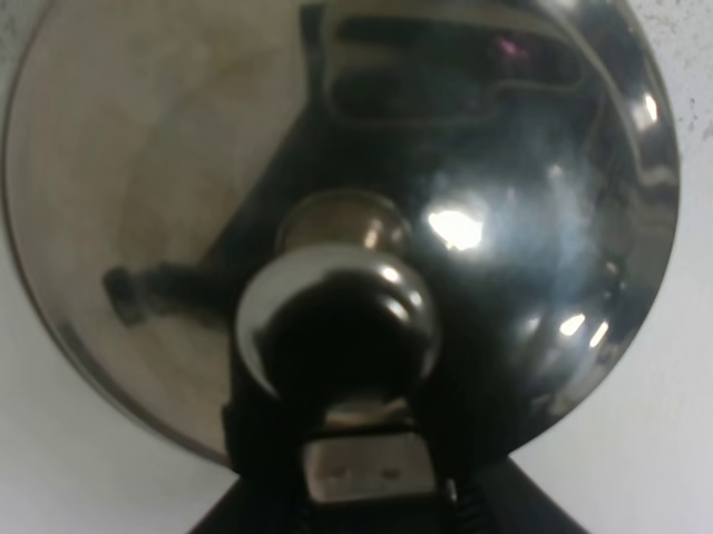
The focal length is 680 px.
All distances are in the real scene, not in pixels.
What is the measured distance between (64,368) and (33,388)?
0.038 feet

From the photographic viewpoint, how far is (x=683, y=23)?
5.68 inches

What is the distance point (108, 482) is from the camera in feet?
0.654

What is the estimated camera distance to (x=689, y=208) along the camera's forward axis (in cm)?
16.1

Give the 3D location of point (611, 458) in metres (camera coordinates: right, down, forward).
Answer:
(0.072, 0.055, 0.191)

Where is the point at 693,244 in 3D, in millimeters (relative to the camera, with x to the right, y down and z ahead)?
(82, -5, 165)

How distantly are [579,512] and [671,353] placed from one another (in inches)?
2.21

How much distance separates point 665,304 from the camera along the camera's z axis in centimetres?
17.1

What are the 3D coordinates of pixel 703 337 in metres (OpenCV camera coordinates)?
(0.089, 0.019, 0.175)

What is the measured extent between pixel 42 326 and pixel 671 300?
0.527ft

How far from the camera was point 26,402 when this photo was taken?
0.619 ft

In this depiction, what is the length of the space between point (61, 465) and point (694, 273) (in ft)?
0.587

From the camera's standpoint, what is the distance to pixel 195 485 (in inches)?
7.82

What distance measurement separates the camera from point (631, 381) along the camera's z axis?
7.10 inches

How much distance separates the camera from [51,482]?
200 mm

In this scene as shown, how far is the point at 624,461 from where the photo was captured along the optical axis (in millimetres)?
191

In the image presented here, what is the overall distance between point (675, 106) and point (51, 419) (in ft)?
0.586

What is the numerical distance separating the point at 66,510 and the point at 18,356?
2.09 inches
